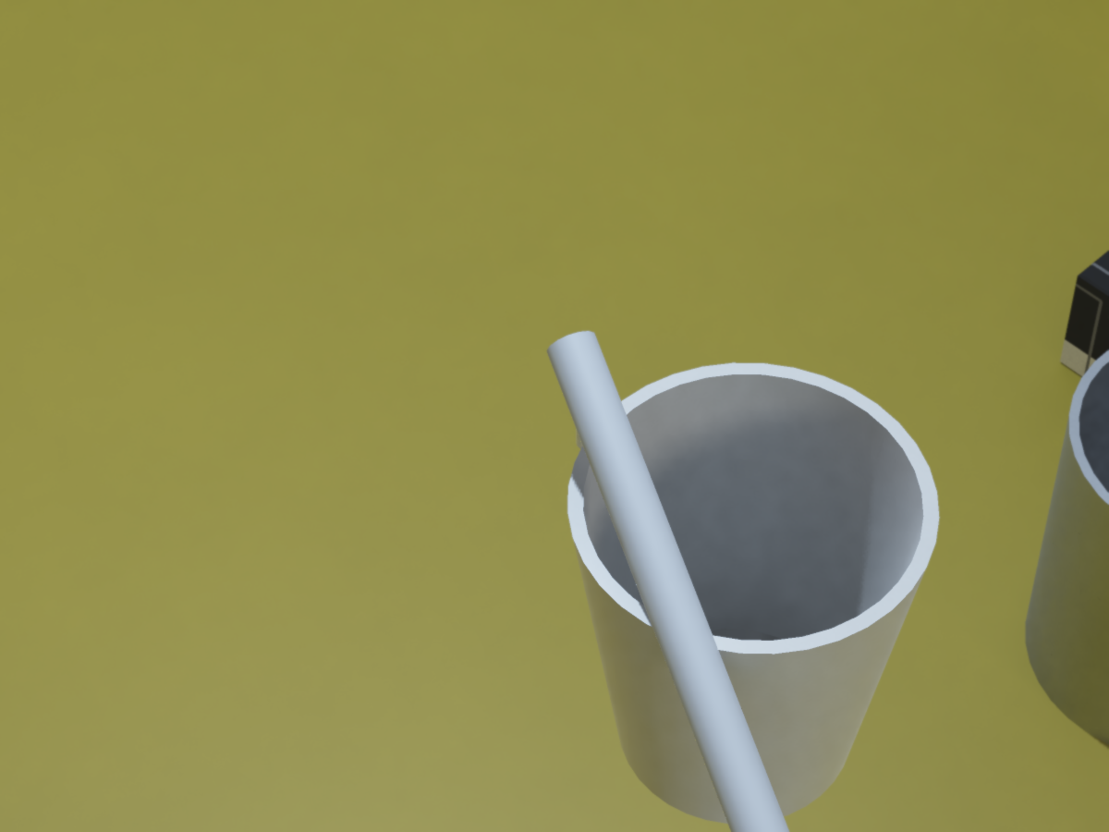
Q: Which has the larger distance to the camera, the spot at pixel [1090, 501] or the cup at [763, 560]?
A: the spot at pixel [1090, 501]
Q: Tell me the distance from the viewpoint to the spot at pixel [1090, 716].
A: roughly 87.7 centimetres
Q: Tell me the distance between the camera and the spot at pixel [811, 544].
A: roughly 57.7 centimetres
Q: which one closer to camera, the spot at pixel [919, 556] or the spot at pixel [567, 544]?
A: the spot at pixel [919, 556]
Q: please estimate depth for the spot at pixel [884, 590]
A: roughly 55.5 centimetres
